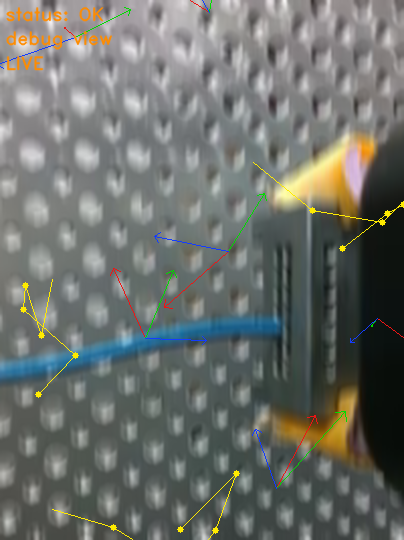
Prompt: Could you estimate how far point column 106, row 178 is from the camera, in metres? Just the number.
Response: 0.242

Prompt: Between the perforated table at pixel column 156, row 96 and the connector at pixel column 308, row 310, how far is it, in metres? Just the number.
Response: 0.157

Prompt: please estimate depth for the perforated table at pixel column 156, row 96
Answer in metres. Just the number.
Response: 0.245

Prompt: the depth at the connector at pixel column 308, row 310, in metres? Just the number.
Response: 0.113

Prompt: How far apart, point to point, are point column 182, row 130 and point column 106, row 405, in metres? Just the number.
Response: 0.116

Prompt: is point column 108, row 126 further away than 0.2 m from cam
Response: Yes.

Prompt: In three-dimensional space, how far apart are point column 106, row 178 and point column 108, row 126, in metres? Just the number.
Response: 0.021

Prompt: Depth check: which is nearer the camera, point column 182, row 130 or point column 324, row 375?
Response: point column 324, row 375

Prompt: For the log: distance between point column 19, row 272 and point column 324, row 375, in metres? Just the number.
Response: 0.152

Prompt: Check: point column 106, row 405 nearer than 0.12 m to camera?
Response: No.

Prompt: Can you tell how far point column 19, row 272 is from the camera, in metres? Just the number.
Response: 0.233

